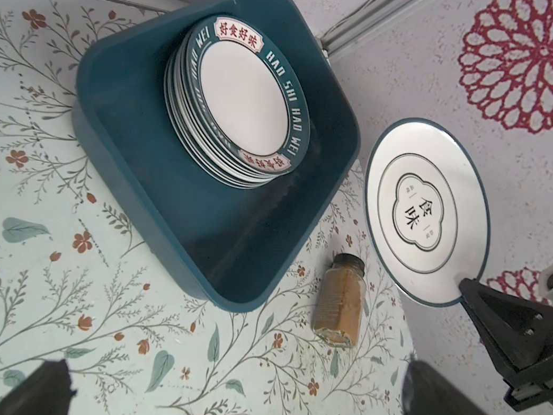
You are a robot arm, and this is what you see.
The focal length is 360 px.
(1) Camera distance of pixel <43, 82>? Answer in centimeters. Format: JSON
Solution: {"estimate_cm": 28.5}
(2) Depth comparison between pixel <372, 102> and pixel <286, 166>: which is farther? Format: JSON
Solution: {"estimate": "pixel <372, 102>"}
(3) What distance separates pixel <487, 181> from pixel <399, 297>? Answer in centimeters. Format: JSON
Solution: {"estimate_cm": 22.5}
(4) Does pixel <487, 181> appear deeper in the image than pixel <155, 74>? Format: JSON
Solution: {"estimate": true}
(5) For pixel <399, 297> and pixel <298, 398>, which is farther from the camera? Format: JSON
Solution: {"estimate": "pixel <399, 297>"}
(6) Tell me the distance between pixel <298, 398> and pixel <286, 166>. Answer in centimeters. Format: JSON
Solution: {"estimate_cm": 24.9}
